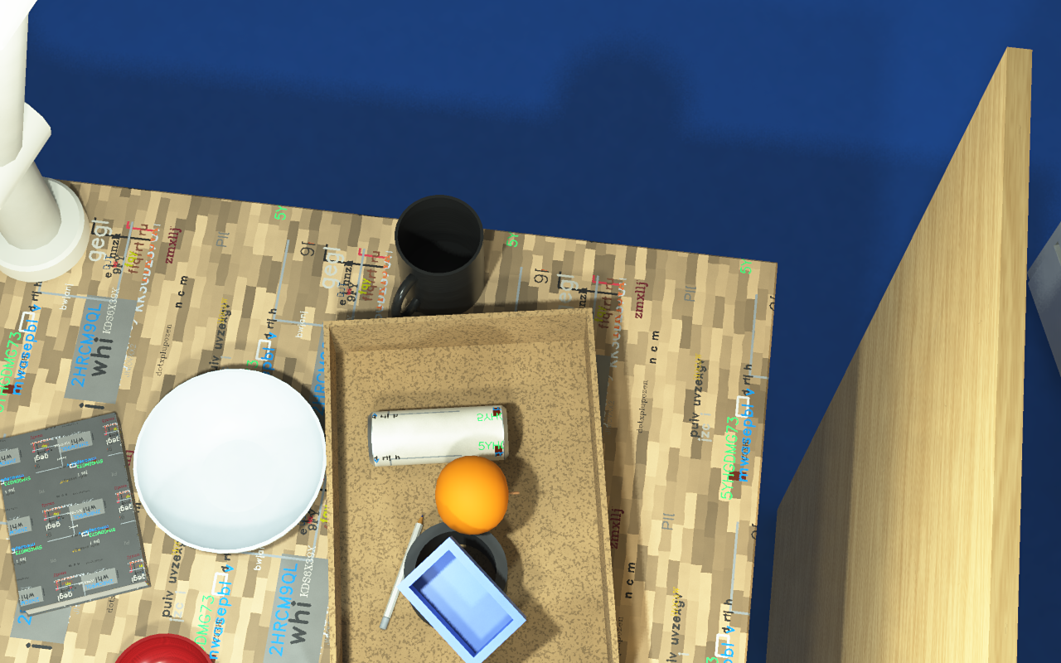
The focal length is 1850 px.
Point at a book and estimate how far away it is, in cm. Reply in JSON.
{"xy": [71, 515], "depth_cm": 176.2}
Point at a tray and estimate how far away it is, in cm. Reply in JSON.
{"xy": [462, 602], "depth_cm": 170.1}
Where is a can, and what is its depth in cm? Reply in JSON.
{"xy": [437, 435], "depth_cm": 176.4}
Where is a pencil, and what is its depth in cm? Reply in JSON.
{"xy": [399, 578], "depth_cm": 175.9}
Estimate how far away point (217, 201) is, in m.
1.911
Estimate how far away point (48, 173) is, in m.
2.925
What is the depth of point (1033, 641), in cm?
267.1
